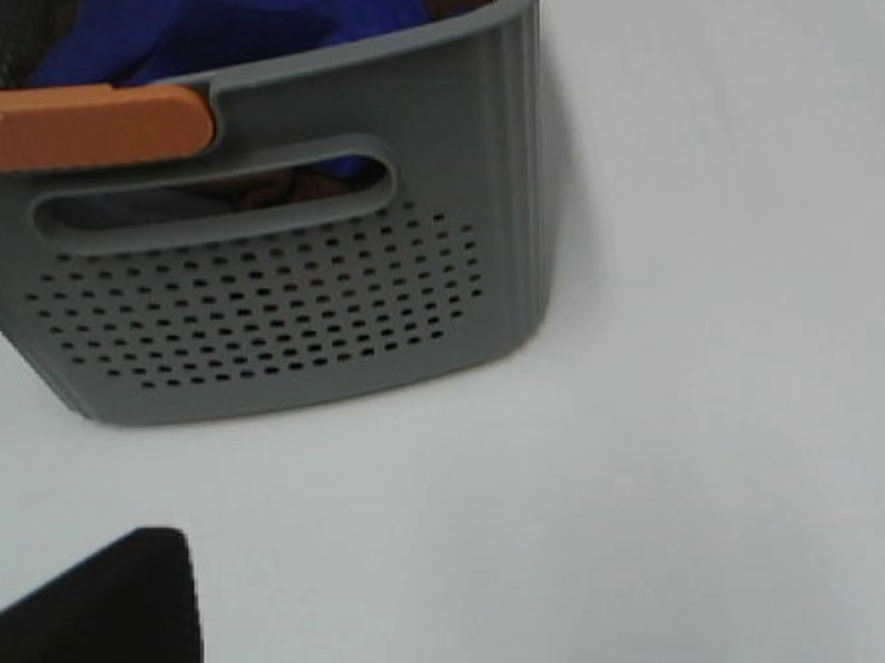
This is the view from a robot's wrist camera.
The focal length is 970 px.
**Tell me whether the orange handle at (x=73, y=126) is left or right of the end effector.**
left

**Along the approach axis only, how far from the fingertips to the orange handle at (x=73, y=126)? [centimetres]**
~19.6 centimetres

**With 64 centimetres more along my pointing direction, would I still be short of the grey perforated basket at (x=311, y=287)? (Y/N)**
N

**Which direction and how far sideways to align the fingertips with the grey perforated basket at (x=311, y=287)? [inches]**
left: 4.0 inches

